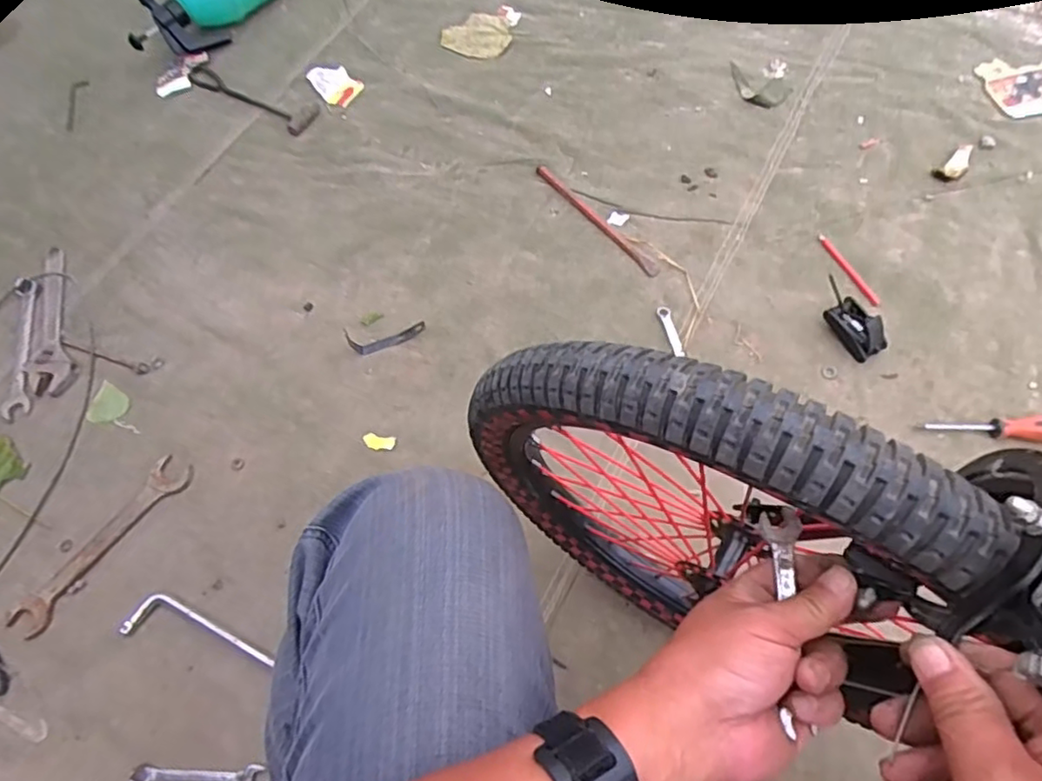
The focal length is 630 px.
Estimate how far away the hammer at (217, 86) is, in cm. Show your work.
Opposite edges: (189, 76), (314, 121)
Real size across the view ≈ 23.2 cm
Size in the image = √((314 - 189)² + (121 - 76)²) = 133 px
Depth = focal length · real size / size in the image = 630 · 23.2 / 133 = 109.9 cm
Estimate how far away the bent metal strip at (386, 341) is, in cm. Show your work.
Opposite edges: (345, 337), (426, 328)
Real size across the view ≈ 12.1 cm
Size in the image = √((426 - 345)² + (337 - 328)²) = 81 px
Depth = focal length · real size / size in the image = 630 · 12.1 / 81 = 94.1 cm
